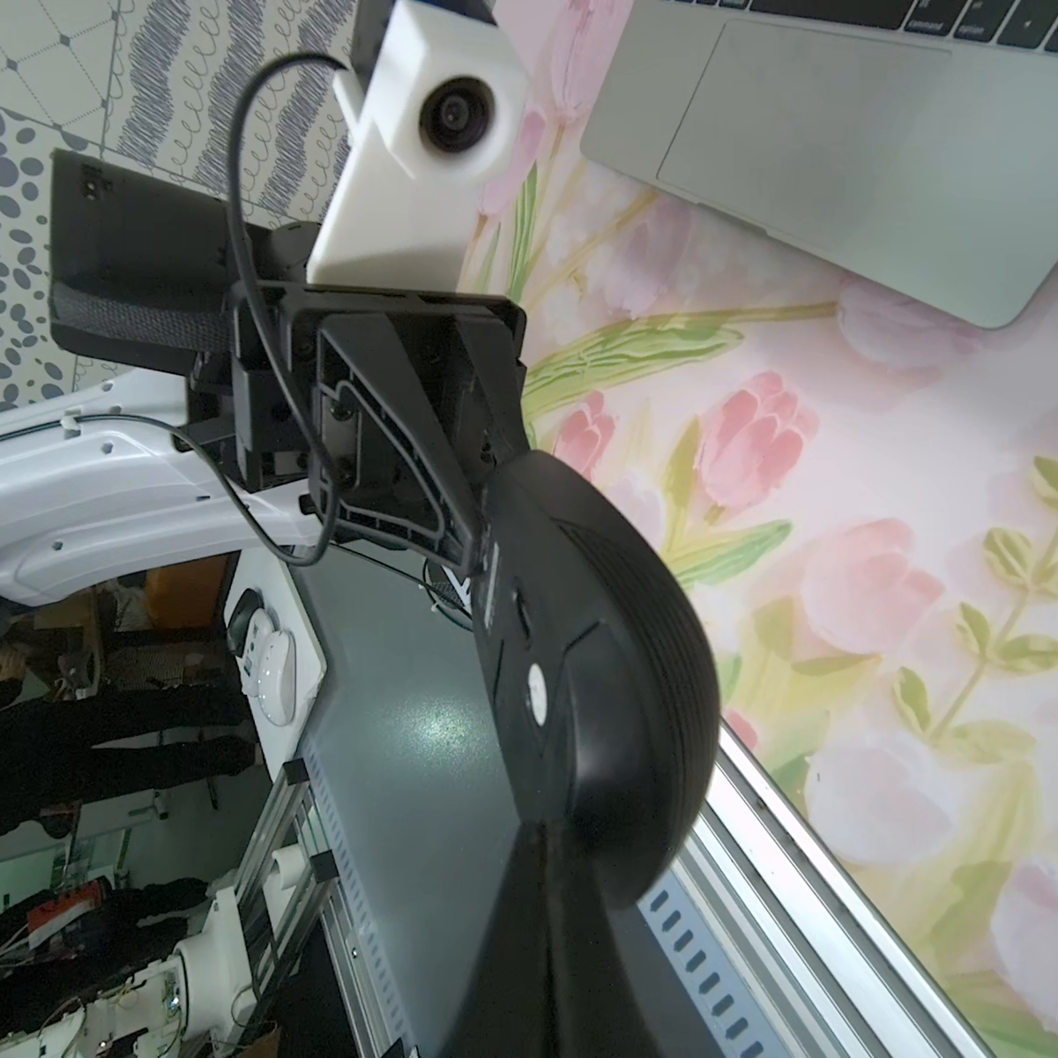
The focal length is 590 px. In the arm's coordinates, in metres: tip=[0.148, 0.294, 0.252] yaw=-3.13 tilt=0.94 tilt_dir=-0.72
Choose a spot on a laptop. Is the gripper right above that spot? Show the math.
Laptop: pixel (921, 137)
Where the gripper would land: (939, 684)
Offset right in the picture ≈ 0.012 m (measured parallel to the ground, though from here the point appears left of the landing spot)
Offset up in the picture ≈ 0.231 m
Picture right, in the arm's axes = (cos(yaw), sin(yaw)) = (cos(-3.13), sin(-3.13)) = (-1.000, -0.012)
Picture up, in the arm's axes = (-sin(yaw), cos(yaw)) = (0.012, -1.000)
Move = offset right · picture right + offset up · picture up = 0.012 · (-1.000, -0.012) + 0.231 · (0.012, -1.000) = (-0.009, -0.231) m
Target = tip + move = (0.148, 0.294) + (-0.009, -0.231) = (0.139, 0.063) m
Length of the move = √((-0.009)² + (-0.231)²) = 0.231 m
Lined up (within 0.02 m)? 0.231 ≥ 0.02, so no
